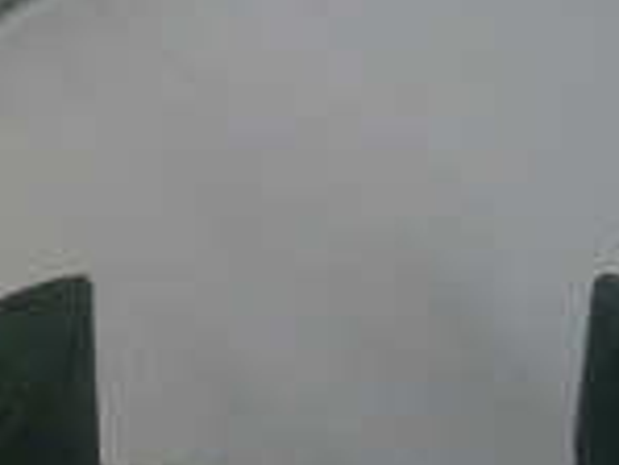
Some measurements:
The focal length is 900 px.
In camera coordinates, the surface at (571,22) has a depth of 22.4 centimetres.
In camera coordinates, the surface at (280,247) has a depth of 18.6 centimetres.
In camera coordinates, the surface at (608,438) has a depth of 9.7 centimetres.
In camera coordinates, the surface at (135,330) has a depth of 17.4 centimetres.
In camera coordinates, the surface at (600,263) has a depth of 19.3 centimetres.
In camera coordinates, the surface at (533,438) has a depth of 17.3 centimetres.
